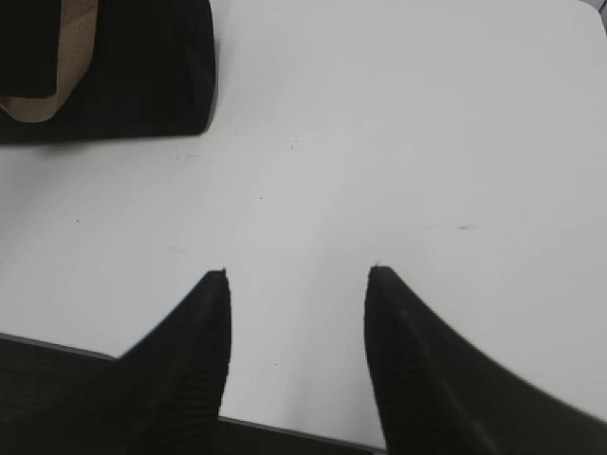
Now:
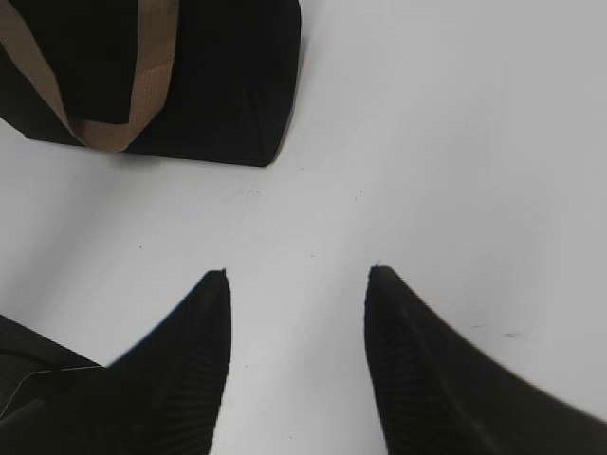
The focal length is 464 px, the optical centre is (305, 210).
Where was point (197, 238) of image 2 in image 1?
[138, 202]
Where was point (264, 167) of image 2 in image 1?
[198, 134]
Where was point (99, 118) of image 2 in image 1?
[24, 90]
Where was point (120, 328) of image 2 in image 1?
[61, 297]
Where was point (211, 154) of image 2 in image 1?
[143, 122]
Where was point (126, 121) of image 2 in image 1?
[53, 91]
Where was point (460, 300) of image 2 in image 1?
[405, 210]
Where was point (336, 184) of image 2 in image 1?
[269, 139]
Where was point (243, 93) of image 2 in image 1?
[169, 33]
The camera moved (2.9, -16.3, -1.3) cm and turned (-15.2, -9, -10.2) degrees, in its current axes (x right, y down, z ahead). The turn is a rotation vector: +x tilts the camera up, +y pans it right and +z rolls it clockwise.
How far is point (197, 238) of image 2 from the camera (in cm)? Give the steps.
In image 1: (138, 202)
Lens distortion: small
With the camera's turn undone = (138, 202) rotated by (15.2, 9, 10.2) degrees = (226, 55)
Shift in y = 55 - 238 = -183 px
Pixels from centre = 55 - 210 = -155 px
Depth = (focal length · move down - pixels from centre · move ahead) / shift = (464 · (-16.3) - (-155) · (-1.3)) / (-183) = (-7563.2 - 201.5) / (-183) = -7764.7 / (-183) = 42.4 cm
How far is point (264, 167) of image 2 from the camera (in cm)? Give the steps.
In image 1: (198, 134)
Lens distortion: small
With the camera's turn undone = (198, 134) rotated by (15.2, 9, 10.2) degrees = (294, -11)
Shift in y = -11 - 167 = -178 px
Pixels from centre = -11 - 210 = -221 px
Depth = (focal length · move down - pixels from centre · move ahead) / shift = (464 · (-16.3) - (-221) · (-1.3)) / (-178) = (-7563.2 - 287.3) / (-178) = -7850.5 / (-178) = 44.1 cm
